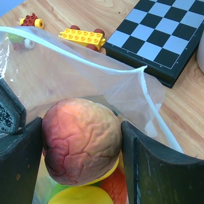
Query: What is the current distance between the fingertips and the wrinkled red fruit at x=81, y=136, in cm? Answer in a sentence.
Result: The separation between the fingertips and the wrinkled red fruit at x=81, y=136 measures 3.4 centimetres.
